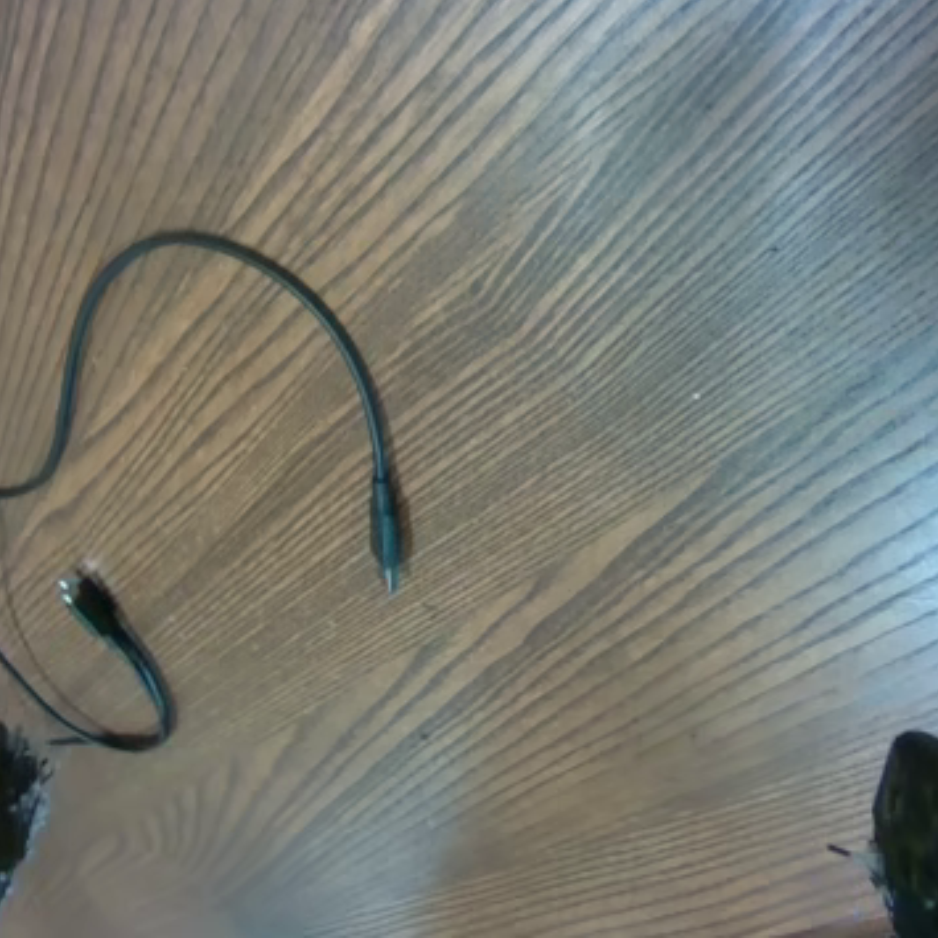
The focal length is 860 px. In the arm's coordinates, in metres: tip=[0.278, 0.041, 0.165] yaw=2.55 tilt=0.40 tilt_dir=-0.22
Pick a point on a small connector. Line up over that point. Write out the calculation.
Small connector: pixel (381, 516)
Going straight down, the gripper lands at: (708, 263)
Offset right in the image ≈ -0.104 m
Offset up in the image ≈ -0.113 m
Image right, in the arm's axes = (cos(yaw), sin(yaw)) = (cos(2.55), sin(2.55)) = (-0.830, 0.558)
Image up, in the arm's axes = (-sin(yaw), cos(yaw)) = (-0.558, -0.830)
Move = offset right * image right + offset up * image up = -0.104 * (-0.830, 0.558) + (-0.113) * (-0.558, -0.830) = (0.149, 0.036) m
Target = tip + move = (0.278, 0.041) + (0.149, 0.036) = (0.427, 0.077) m
Length of the move = sqrt(0.149^2 + 0.036^2) = 0.153 m
Lined up already (within 0.02 m)? 0.153 >= 0.02, so no
